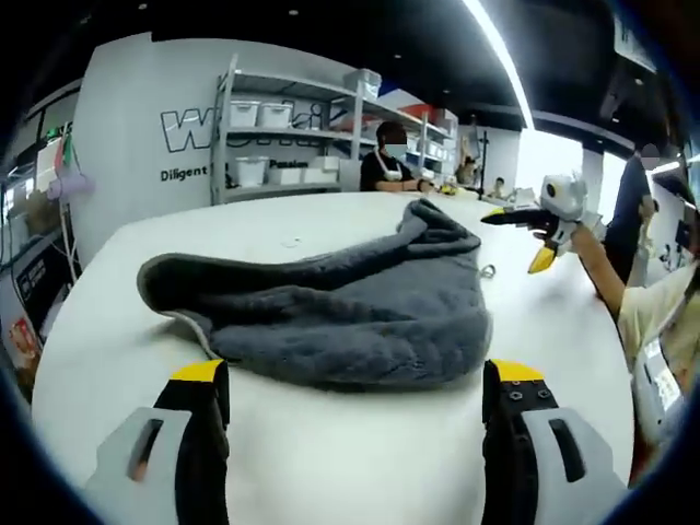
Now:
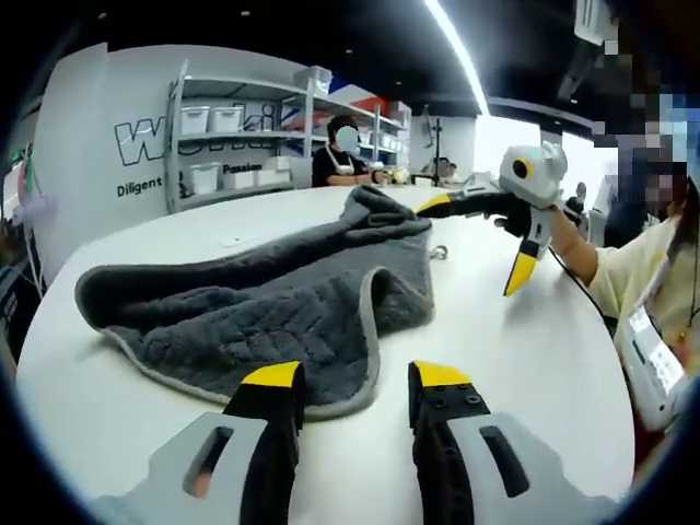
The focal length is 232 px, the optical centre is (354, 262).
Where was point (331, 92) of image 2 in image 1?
[380, 96]
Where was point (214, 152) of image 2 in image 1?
[262, 146]
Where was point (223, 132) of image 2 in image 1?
[272, 128]
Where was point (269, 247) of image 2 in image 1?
[344, 255]
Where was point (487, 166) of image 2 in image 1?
[528, 183]
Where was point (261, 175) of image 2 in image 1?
[308, 173]
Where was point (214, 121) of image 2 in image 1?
[264, 117]
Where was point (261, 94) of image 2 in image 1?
[311, 93]
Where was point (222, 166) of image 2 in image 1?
[269, 161]
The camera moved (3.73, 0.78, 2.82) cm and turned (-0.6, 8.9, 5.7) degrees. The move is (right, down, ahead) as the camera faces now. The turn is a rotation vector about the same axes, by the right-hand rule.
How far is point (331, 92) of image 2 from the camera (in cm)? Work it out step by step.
Match in image 1: (380, 96)
Lens distortion: too large to triangulate
Depth by eye ≈ 318.4 cm
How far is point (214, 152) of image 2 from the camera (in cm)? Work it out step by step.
Match in image 1: (262, 146)
Lens distortion: too large to triangulate
Depth by eye ≈ 205.7 cm
